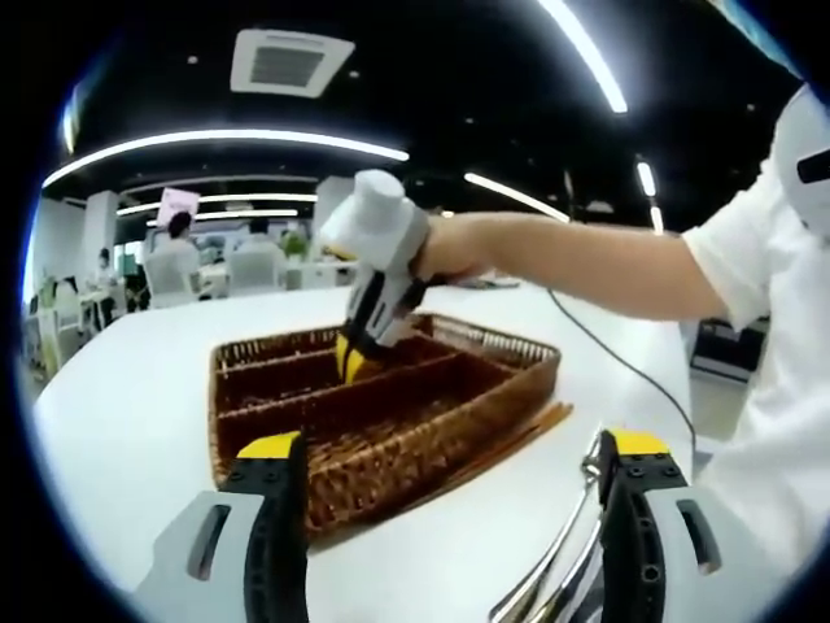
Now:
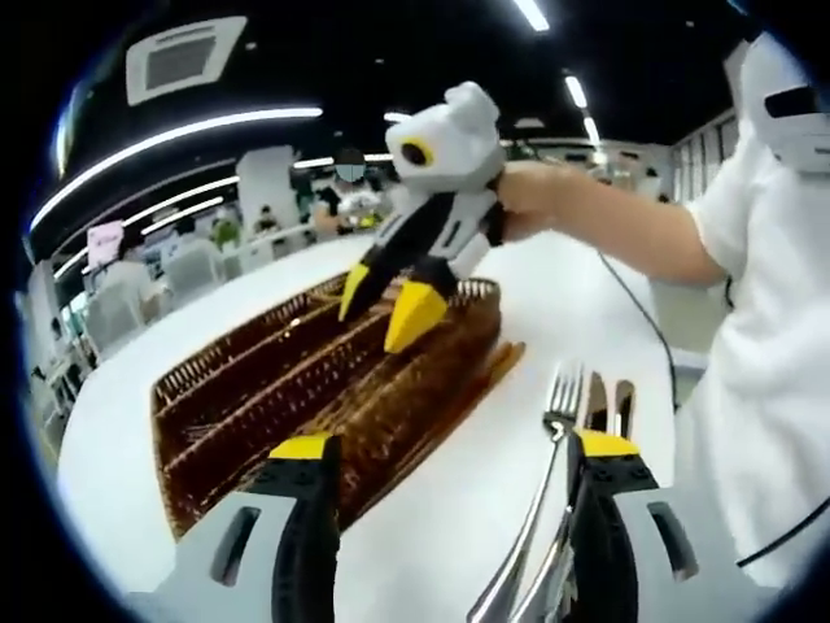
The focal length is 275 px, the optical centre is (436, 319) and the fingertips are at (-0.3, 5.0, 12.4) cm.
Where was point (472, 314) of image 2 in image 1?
[532, 371]
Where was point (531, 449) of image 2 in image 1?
[568, 485]
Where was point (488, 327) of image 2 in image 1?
[544, 385]
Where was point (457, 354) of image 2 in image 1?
[519, 399]
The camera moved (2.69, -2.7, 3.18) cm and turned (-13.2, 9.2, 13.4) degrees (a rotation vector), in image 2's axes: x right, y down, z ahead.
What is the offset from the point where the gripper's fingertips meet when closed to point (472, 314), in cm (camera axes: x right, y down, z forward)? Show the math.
In image 1: (532, 371)
Lens distortion: too large to triangulate
Depth: about 23.0 cm
Right of the camera = (x - centre x) * depth / focal length = (472 - 436) * 23.0 / 275 = 3.0 cm
Down from the camera = (y - centre y) * depth / focal length = (314 - 319) * 23.0 / 275 = -0.4 cm
Offset = (right, down, depth) - fingertips = (3.0, -0.4, 23.0) - (-0.3, 5.0, 12.4) = (3.3, -5.4, 10.6) cm
Would the fingertips close on that exact spot? no
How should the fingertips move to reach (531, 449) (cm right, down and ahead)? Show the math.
In image 1: (568, 485)
Lens distortion: too large to triangulate
Depth: about 15.8 cm
Right of the camera: about 6.2 cm
Down from the camera: about 8.5 cm
Offset = (right, down, depth) - fingertips = (6.2, 8.5, 15.8) - (-0.3, 5.0, 12.4) = (6.5, 3.5, 3.4) cm
Would the fingertips close on that exact spot? no
